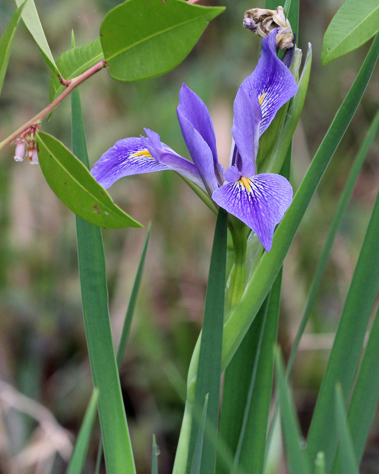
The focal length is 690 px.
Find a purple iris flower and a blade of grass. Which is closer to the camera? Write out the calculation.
Purple iris flower: pixel (202, 150), depth ≈ 30.8 cm
Blade of grass: pixel (127, 323), depth ≈ 35.0 cm
Compare the depths: 30.8 < 35.0
Closer to the camera: purple iris flower
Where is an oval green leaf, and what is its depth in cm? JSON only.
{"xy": [78, 186], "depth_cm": 26.9}
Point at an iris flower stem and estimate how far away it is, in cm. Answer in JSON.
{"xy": [239, 261], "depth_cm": 31.9}
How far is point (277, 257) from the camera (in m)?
0.318
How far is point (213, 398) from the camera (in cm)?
31.2
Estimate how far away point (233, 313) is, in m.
0.320
